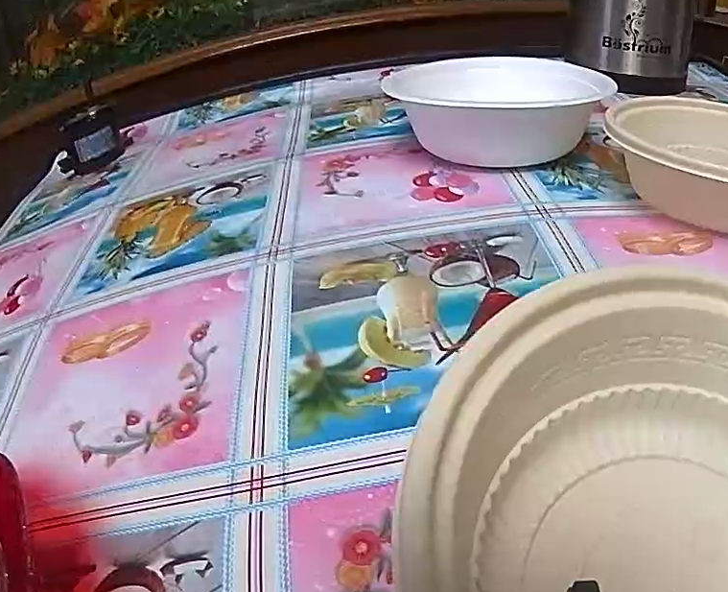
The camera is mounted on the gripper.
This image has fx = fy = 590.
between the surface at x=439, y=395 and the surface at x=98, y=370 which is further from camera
surface at x=98, y=370
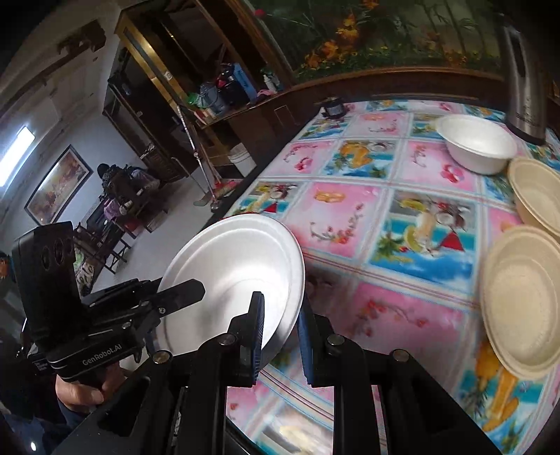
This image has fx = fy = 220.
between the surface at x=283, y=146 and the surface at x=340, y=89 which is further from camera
surface at x=340, y=89
